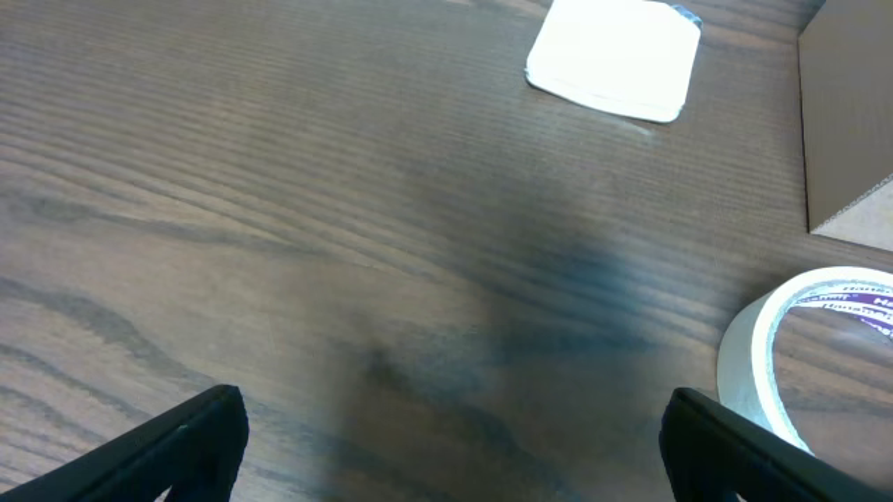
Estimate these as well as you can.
teleop check: sideways distance from claw to the tape roll located at (851, 290)? No need to be exact.
15 cm to the right.
In the direction the gripper is pointing, how far off is the tape roll located at (851, 290)? No need to be exact.
8 cm.
